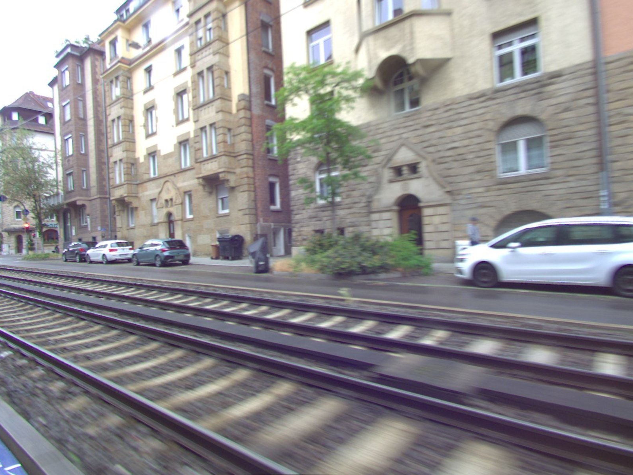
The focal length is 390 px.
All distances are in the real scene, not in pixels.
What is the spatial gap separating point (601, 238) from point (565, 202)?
5009mm

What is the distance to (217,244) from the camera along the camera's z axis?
2429 centimetres

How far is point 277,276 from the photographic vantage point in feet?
47.2

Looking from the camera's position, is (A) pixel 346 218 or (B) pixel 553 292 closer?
(B) pixel 553 292

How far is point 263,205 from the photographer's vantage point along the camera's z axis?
23.6 metres

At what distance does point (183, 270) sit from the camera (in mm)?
18668

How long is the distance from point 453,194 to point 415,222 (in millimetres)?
3677

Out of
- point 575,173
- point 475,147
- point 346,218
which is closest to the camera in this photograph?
point 575,173

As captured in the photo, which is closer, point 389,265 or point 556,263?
point 556,263

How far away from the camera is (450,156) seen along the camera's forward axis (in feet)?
50.9

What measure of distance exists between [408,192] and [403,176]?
754mm

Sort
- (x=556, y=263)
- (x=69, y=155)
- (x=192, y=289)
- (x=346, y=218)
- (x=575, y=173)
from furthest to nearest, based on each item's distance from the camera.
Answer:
(x=69, y=155)
(x=346, y=218)
(x=575, y=173)
(x=192, y=289)
(x=556, y=263)

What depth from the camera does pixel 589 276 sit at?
29.4 feet

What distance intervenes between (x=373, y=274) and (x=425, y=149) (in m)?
6.12

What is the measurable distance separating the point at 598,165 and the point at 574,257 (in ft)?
17.6

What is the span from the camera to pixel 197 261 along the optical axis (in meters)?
23.2

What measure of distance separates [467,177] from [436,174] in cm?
110

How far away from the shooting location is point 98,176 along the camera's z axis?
3470 centimetres

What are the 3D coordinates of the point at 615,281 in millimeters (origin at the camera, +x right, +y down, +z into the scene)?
(6378, 904, 8837)

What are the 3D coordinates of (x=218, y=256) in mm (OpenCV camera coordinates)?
(-5859, 1097, 23385)

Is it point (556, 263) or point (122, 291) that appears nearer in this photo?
point (556, 263)

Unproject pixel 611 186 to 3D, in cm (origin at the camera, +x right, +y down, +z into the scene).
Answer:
(891, -151, 1252)

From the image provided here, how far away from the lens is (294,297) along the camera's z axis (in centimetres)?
899
